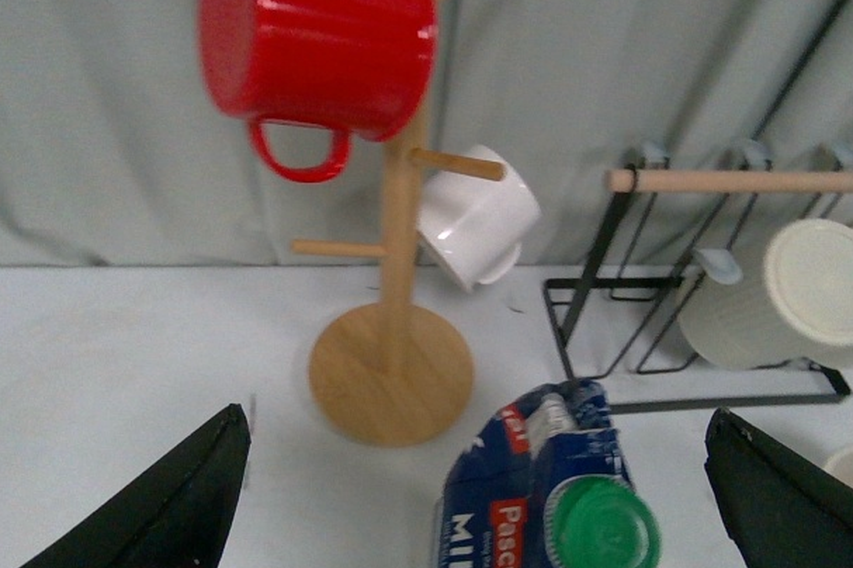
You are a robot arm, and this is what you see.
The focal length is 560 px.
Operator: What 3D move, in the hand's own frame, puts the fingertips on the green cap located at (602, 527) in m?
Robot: 0.045 m to the right / 0.069 m down / 0.028 m forward
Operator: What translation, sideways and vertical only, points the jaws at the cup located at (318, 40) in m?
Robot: 0.042 m to the left / 0.049 m up
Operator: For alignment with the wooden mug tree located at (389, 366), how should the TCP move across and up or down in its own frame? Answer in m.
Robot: 0.027 m to the left / 0.182 m down
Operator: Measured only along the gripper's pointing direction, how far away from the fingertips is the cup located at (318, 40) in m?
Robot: roughly 0.129 m
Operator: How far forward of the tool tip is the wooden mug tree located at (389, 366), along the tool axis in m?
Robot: roughly 0.252 m
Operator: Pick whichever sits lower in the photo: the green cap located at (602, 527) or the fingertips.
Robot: the green cap located at (602, 527)
